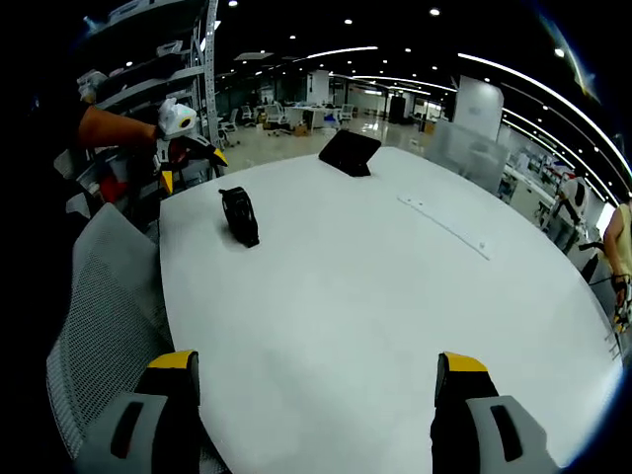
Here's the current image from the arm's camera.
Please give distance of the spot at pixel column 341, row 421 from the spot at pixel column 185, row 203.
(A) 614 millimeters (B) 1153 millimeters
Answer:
(A) 614 millimeters
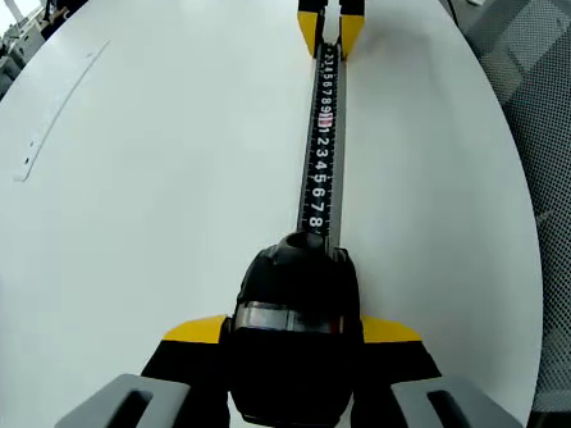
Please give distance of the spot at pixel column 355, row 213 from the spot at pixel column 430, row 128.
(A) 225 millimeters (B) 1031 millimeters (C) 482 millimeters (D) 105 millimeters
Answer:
(D) 105 millimeters
